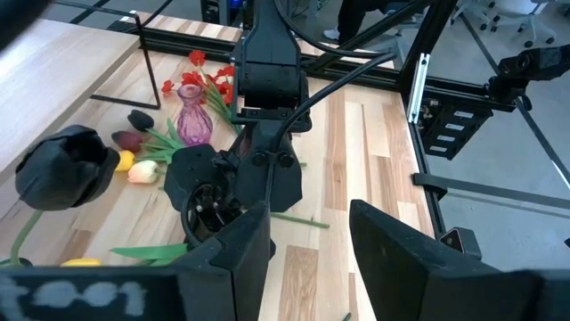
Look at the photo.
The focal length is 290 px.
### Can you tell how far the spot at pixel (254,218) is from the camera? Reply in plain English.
From the viewpoint of this photo, the spot at pixel (254,218) is 8.6 cm away.

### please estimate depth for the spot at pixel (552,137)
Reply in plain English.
The spot at pixel (552,137) is at a depth of 213.6 cm.

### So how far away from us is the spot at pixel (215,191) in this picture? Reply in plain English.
From where the picture was taken, the spot at pixel (215,191) is about 32.0 cm away.

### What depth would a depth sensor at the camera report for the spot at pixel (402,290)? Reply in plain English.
The distance between the lens and the spot at pixel (402,290) is 6.9 cm.

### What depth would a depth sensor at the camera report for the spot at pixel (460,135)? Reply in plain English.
In camera coordinates, the spot at pixel (460,135) has a depth of 76.8 cm.

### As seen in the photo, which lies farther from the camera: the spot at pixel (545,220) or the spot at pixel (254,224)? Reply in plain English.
Looking at the spot at pixel (545,220) and the spot at pixel (254,224), the one further back is the spot at pixel (545,220).

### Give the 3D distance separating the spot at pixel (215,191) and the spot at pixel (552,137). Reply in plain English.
The spot at pixel (552,137) lies at a distance from the spot at pixel (215,191) of about 276.1 cm.

